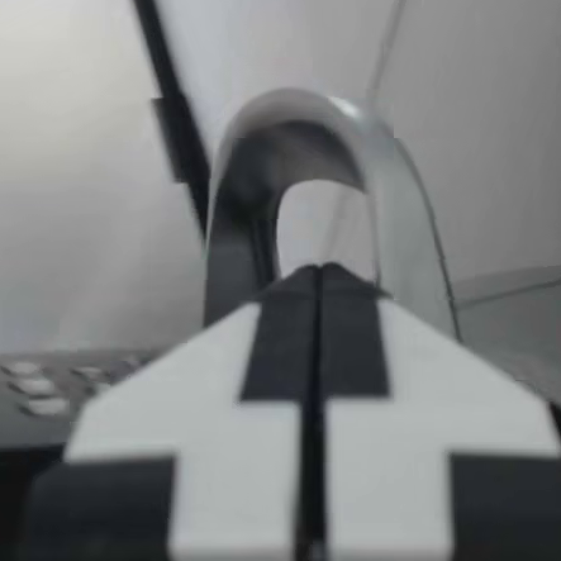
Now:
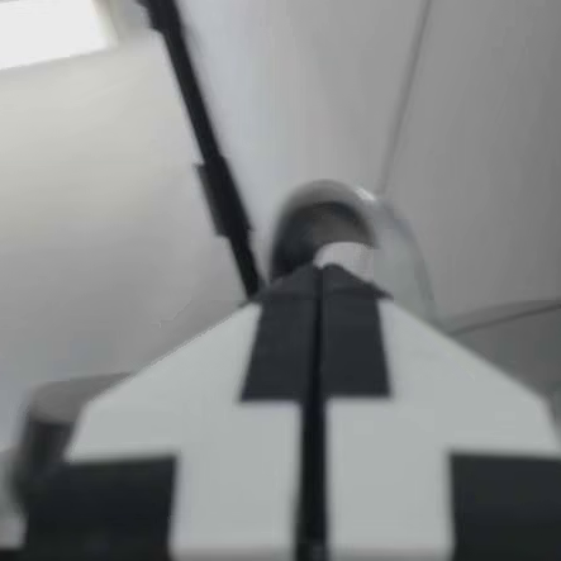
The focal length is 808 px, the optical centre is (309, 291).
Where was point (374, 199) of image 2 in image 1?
[360, 115]
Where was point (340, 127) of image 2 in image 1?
[315, 56]
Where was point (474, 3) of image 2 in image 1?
out of view
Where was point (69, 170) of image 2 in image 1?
[8, 102]
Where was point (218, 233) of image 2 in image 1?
[175, 179]
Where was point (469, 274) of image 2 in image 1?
[462, 232]
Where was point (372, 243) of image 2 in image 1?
[359, 182]
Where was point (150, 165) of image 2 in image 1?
[101, 99]
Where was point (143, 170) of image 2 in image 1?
[93, 105]
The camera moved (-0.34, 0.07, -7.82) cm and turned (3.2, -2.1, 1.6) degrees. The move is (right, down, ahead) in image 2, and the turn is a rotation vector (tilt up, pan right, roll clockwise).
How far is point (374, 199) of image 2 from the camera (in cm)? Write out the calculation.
In image 1: (360, 115)
Lens distortion: small
With the camera's turn undone = (360, 115) rotated by (-3.2, 2.1, -1.6) degrees = (385, 160)
Disparity in y = 160 - 199 = -39 px
Pixels from centre = 160 - 291 = -131 px
Depth = (focal length * move down - pixels from centre * move ahead) / disparity = (808 * 0.07 - (-131) * (-7.82)) / (-39) = (56.56 - 1024.42) / (-39) = -967.86 / (-39) = 24.8 cm
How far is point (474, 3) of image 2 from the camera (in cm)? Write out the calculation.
In image 1: out of view, so can't triangulate
Depth ≈ 42.2 cm
